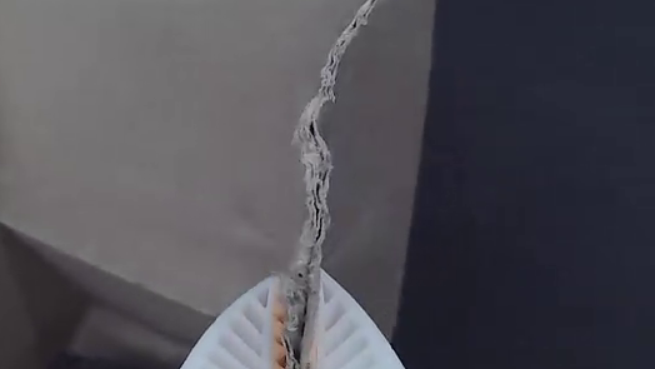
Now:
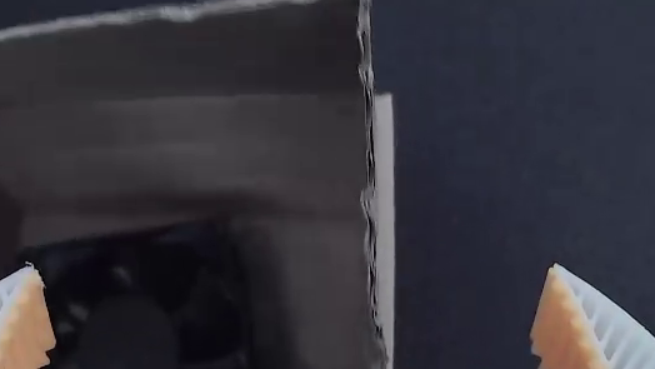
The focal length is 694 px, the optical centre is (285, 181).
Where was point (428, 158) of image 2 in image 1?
[444, 333]
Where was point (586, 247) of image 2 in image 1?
out of view
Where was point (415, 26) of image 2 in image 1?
[435, 174]
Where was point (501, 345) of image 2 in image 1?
out of view
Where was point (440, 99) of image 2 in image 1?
[460, 262]
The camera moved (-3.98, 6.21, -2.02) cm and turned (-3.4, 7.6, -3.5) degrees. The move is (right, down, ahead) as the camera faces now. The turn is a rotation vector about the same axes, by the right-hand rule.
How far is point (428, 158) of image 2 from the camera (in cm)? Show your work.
Same point in image 1: (444, 333)
Lens distortion: too large to triangulate
Depth by eye: about 31.7 cm
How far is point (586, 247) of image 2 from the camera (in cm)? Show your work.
Same point in image 1: out of view, so can't triangulate
Depth by eye: about 28.9 cm
